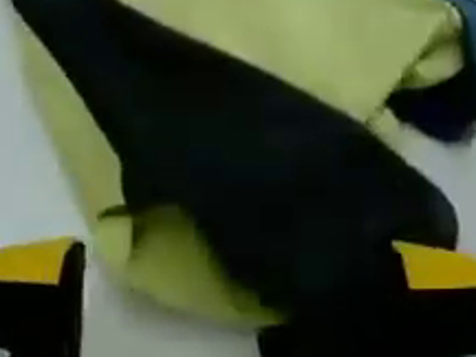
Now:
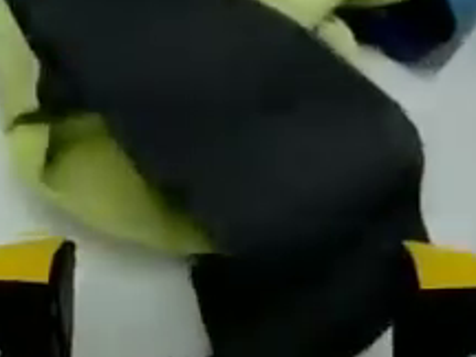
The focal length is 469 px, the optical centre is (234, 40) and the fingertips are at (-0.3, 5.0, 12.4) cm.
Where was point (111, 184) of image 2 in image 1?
[190, 270]
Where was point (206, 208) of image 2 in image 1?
[261, 276]
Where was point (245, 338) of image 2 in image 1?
out of view
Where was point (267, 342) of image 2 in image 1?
out of view
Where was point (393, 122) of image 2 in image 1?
[430, 194]
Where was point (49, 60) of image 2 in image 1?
[126, 154]
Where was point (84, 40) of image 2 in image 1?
[150, 129]
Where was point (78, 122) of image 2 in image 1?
[159, 215]
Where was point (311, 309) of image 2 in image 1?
out of view
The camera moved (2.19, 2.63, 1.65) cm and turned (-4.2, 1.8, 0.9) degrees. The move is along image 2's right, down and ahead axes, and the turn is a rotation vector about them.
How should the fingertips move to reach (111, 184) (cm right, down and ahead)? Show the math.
Match in image 1: (190, 270)
Lens distortion: large, but it has little effect on this depth
With the camera's turn undone = (190, 270) rotated by (4.2, -1.8, -0.9) degrees = (180, 230)
Disparity in x = 180 - 111 = 69 px
Pixels from centre = 180 - 234 = -54 px
Depth = (focal length * move right - pixels from centre * move ahead) / disparity = (469 * 2.19 - (-54) * 1.65) / 69 = (1027.11 - (-89.1)) / 69 = 1116.21 / 69 = 16.2 cm
Right of the camera ≈ -4.5 cm
Down from the camera ≈ 5.3 cm
From the fingertips = (right, down, depth) - fingertips = (-4.5, 5.3, 16.2) - (-0.3, 5.0, 12.4) = (-4.2, 0.3, 3.8) cm
Would closing now pinch that exact spot? no
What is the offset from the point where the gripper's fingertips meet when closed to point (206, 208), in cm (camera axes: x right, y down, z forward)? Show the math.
Match in image 1: (261, 276)
Lens distortion: too large to triangulate
Depth ≈ 13.7 cm
Right of the camera ≈ -0.9 cm
Down from the camera ≈ 5.1 cm
From the fingertips = (right, down, depth) - fingertips = (-0.9, 5.1, 13.7) - (-0.3, 5.0, 12.4) = (-0.6, 0.1, 1.3) cm
Would closing now pinch that exact spot? maybe
